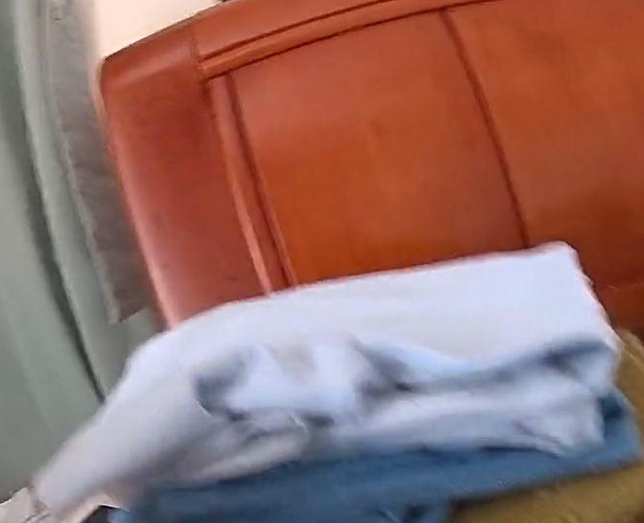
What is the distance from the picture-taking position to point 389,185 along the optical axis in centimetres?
67.0

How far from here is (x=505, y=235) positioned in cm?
65.4

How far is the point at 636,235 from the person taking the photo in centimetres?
63.9

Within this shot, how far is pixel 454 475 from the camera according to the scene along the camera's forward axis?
17.0 cm

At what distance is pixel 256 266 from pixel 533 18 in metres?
0.446

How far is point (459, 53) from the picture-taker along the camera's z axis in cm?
67.8

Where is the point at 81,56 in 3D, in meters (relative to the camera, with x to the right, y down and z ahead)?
(-0.373, -0.330, 0.832)

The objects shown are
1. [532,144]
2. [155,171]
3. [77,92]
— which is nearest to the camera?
[532,144]

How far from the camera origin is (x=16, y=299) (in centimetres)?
83.0

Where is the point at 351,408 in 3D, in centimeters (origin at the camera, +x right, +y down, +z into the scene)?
(0.8, 4.2, 16.9)

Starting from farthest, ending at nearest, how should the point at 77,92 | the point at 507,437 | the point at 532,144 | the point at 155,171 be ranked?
the point at 77,92, the point at 155,171, the point at 532,144, the point at 507,437

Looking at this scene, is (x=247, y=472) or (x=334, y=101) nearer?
(x=247, y=472)

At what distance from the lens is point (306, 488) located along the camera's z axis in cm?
17.5

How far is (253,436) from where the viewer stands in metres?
0.173

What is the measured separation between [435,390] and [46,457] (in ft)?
2.890

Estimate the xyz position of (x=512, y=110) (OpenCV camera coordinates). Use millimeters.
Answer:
(206, -182, 659)

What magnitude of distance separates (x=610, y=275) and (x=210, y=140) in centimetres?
49.9

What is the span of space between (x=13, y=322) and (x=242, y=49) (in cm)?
50.4

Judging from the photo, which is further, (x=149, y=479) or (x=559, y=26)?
(x=559, y=26)

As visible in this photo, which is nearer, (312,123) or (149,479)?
(149,479)

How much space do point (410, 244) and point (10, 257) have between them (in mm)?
587

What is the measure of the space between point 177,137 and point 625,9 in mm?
573

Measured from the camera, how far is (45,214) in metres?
0.805
